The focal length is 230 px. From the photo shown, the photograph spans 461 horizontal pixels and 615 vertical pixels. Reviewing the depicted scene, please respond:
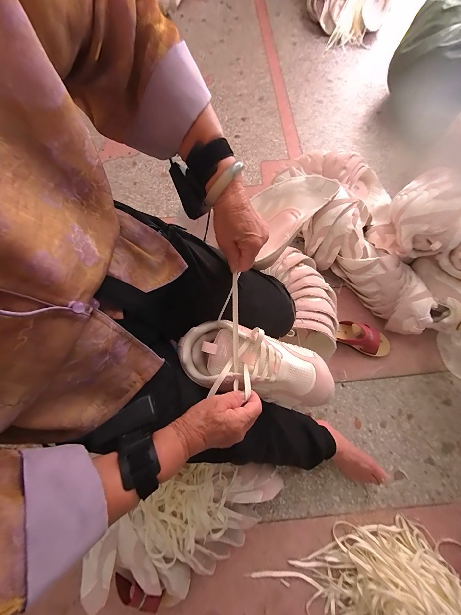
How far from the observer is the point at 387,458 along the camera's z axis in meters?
0.63

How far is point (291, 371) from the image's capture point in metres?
0.35

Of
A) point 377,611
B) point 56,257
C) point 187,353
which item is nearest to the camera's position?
point 56,257

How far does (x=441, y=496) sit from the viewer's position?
1.977 feet

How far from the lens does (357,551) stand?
0.56m

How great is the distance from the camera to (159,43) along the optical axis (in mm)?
224

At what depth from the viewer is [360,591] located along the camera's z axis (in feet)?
1.74

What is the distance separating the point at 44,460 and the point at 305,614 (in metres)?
0.75

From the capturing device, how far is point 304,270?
0.66 metres

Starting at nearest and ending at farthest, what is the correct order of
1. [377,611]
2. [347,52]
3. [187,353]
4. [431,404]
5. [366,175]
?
[187,353], [377,611], [431,404], [366,175], [347,52]

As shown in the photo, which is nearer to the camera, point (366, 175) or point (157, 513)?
point (157, 513)

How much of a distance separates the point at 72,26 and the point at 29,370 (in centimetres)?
26.7

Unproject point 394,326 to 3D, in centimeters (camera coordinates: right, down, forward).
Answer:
(48.0, 5.6, 67.6)

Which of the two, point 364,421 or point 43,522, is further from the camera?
point 364,421

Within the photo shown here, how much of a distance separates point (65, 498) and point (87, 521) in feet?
0.09

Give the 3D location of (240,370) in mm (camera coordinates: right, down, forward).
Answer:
(15, 97, 354)

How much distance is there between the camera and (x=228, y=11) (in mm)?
1250

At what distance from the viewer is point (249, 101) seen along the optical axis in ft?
3.46

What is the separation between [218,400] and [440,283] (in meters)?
0.73

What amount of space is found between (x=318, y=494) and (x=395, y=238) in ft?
2.49

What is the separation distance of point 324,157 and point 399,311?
0.56 meters

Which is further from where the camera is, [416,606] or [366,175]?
[366,175]

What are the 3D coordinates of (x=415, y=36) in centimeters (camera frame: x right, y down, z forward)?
(67.0, -98.1, 83.9)
